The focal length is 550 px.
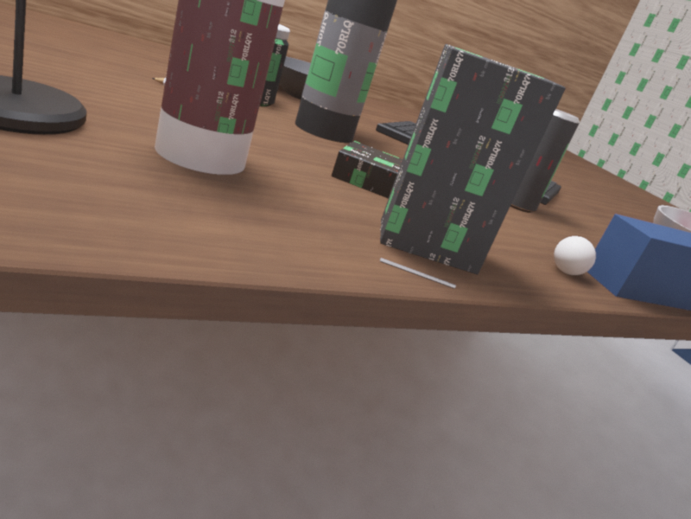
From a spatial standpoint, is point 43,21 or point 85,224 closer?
point 85,224

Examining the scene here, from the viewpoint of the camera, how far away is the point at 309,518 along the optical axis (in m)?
0.929

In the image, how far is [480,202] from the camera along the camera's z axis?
1.516 feet

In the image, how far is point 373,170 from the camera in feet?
1.969

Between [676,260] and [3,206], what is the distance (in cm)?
58.6

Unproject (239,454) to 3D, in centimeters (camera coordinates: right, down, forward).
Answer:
(-19.5, 35.8, 100.3)

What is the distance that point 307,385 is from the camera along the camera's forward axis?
1.234 m

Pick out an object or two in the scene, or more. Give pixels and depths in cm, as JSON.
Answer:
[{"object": "can", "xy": [545, 161], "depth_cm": 70.7}, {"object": "box", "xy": [466, 158], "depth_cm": 44.7}, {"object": "ball", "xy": [574, 255], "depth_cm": 54.5}]

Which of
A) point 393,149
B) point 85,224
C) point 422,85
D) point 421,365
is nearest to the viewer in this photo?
point 85,224

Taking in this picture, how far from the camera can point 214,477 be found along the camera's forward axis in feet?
3.096

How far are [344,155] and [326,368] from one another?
803 millimetres

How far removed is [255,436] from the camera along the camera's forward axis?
3.455 ft

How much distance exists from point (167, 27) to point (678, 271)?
0.916 metres

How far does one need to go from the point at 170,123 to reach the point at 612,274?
0.460 meters

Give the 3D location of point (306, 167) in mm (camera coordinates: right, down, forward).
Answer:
(-45, -104, 617)

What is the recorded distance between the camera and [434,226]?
0.474m

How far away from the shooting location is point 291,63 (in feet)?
3.333

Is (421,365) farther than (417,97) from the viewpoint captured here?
Yes
